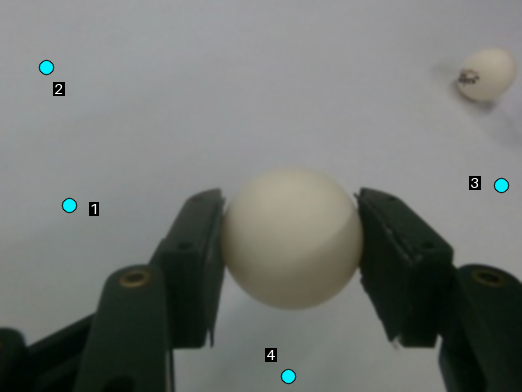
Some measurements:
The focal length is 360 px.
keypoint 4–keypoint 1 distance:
0.139 meters
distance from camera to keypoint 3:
0.257 meters
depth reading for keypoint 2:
0.218 meters
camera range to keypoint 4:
0.166 meters
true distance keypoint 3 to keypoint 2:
0.319 meters
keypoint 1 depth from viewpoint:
0.181 meters
